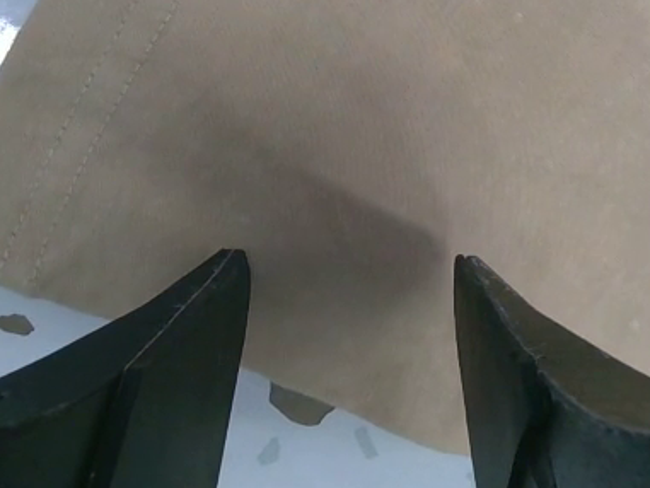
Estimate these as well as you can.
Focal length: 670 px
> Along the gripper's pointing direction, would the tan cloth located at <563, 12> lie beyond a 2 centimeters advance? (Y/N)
Y
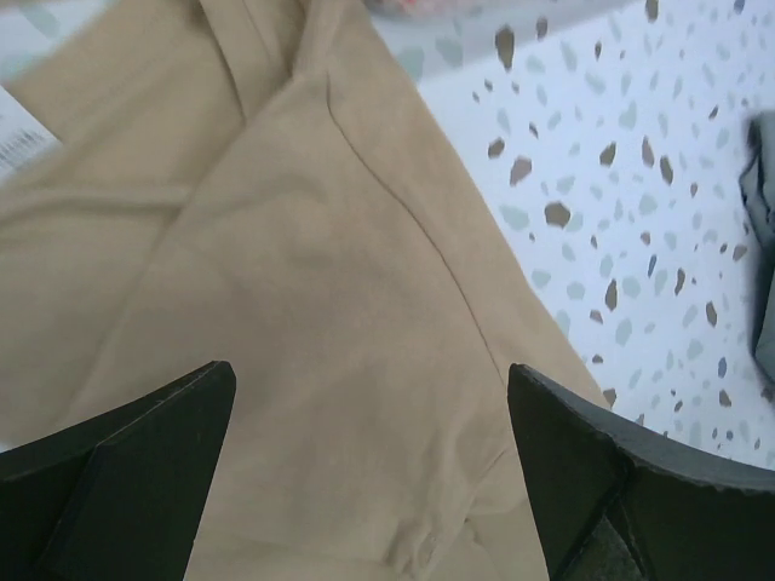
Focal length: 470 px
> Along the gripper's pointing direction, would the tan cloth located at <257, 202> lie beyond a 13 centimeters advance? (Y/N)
N
